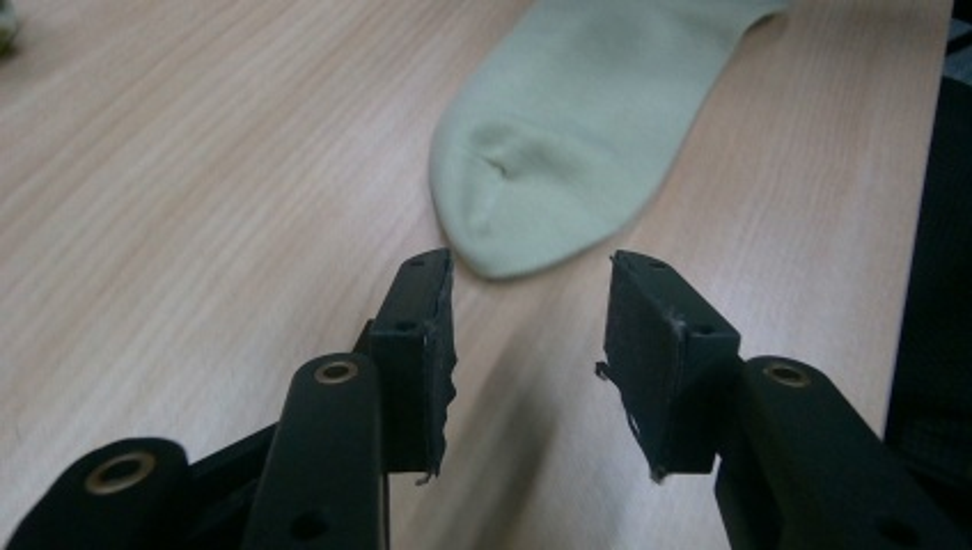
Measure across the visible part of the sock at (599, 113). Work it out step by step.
Actual span ≈ 7.7 cm
Edge pixels: (501, 43), (670, 163)
Span in the image = √((670 − 501)² + (163 − 43)²) = 207 px
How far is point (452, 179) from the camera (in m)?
0.148
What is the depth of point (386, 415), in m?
0.075
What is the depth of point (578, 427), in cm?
12.5
